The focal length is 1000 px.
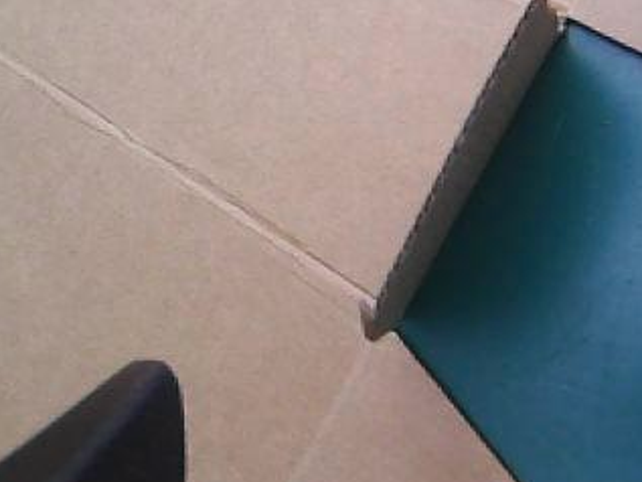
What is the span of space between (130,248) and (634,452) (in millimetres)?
168

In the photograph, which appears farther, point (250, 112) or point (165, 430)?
point (250, 112)

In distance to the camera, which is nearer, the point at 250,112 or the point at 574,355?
the point at 574,355

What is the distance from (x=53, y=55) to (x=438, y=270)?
159mm

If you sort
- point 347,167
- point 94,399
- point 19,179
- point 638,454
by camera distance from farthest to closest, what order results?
point 19,179, point 347,167, point 638,454, point 94,399

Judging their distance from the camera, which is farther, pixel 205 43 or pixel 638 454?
pixel 205 43

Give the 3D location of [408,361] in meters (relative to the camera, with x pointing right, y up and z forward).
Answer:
(0.024, -0.034, 0.282)

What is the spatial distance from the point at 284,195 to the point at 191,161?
3.6 cm

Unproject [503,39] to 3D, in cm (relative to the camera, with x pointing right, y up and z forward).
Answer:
(5.2, 5.8, 28.0)

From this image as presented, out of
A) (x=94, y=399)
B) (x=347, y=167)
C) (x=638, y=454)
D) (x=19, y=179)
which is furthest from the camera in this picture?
(x=19, y=179)

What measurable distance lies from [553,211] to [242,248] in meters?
0.10

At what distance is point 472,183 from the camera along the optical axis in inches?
10.78

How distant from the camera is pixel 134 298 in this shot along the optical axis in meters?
0.33

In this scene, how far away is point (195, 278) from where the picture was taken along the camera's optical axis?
1.040 feet

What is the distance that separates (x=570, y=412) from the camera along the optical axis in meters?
0.26

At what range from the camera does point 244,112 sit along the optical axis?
31.6 centimetres

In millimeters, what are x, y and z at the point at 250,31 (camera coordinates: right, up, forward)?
(-22, 67, 319)

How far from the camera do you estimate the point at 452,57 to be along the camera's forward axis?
0.29 meters

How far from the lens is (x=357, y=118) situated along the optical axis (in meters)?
0.30

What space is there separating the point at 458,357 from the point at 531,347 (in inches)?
0.84

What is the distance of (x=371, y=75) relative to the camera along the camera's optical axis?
29.8cm

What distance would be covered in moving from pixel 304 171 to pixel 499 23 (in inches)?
2.88

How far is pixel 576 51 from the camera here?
27.1 centimetres
